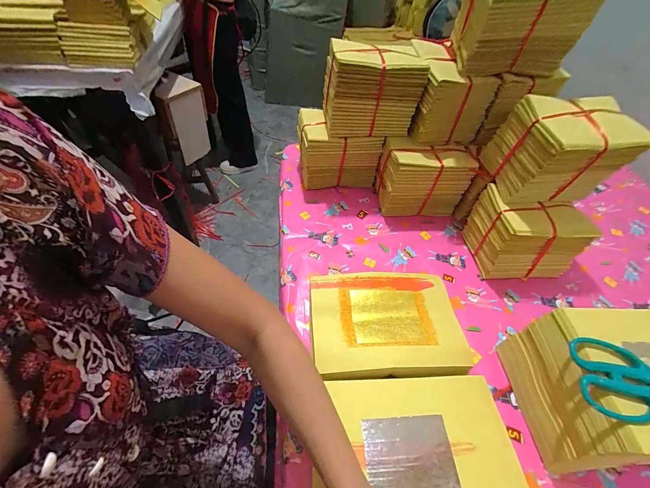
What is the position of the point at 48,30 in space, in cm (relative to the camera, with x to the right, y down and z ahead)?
(-71.0, -54.9, 74.9)

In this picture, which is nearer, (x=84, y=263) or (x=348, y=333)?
(x=84, y=263)

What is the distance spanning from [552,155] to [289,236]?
0.445 meters

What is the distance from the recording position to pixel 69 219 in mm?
183

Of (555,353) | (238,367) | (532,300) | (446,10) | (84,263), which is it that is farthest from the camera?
(446,10)

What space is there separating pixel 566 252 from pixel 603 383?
11.03 inches

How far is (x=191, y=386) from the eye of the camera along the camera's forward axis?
486 millimetres

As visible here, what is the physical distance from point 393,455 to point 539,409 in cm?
21.2

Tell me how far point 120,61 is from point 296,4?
1785mm

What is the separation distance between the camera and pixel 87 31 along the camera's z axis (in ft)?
2.495

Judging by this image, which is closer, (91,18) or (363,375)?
(363,375)

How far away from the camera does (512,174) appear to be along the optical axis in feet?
1.590

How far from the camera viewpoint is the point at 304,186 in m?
0.672

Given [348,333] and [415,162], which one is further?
[415,162]

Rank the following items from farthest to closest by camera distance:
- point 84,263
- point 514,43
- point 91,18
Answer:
point 91,18 → point 514,43 → point 84,263

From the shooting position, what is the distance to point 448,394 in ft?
1.297

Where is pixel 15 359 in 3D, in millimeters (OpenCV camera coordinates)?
(-169, 63, 159)

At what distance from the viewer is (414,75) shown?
1.639 feet

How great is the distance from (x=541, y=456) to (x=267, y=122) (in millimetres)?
2380

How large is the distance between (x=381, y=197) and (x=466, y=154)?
18.2 cm

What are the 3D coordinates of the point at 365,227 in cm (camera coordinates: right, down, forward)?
(8.5, -3.6, 61.3)

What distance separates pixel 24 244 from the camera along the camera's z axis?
0.528 ft

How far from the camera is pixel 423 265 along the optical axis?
566mm
